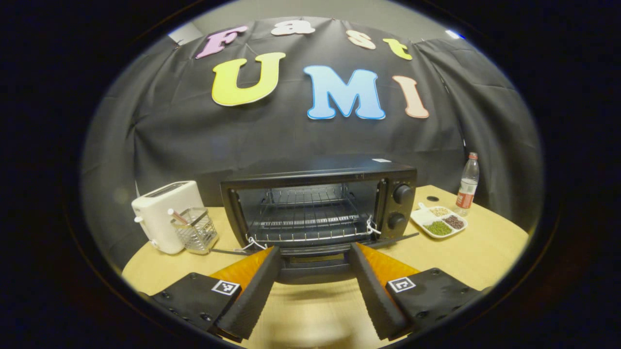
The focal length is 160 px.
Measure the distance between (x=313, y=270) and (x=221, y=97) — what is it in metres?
0.709

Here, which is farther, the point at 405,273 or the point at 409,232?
the point at 409,232

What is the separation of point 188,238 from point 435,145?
1.135 m

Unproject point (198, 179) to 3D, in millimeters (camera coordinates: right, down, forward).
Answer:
(-479, 9, 540)

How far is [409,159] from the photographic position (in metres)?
0.642

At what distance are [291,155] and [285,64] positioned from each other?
0.489 meters

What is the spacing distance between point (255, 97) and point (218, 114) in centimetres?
17.1

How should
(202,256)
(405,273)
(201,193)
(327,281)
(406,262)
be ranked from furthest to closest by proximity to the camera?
(201,193) → (202,256) → (406,262) → (327,281) → (405,273)

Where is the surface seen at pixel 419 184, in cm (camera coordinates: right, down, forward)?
(57.2, 4.5, 66.8)

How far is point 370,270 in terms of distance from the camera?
3.43 inches

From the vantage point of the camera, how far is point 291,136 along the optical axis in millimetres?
578

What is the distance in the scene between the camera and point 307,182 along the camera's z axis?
0.238 metres

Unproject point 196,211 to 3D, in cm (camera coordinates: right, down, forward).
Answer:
(-32.3, 10.9, 34.4)

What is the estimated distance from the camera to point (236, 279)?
7.4 centimetres

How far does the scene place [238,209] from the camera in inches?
10.24

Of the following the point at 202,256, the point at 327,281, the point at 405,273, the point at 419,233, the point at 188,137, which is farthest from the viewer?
the point at 188,137

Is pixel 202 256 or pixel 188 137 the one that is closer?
pixel 202 256

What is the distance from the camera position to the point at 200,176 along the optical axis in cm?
53.9

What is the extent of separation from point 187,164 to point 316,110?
1.979ft

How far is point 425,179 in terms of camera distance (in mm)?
667

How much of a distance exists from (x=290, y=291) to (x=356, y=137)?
2.054 ft

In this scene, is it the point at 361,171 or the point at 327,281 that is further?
the point at 361,171

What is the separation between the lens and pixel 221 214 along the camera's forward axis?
0.523 metres
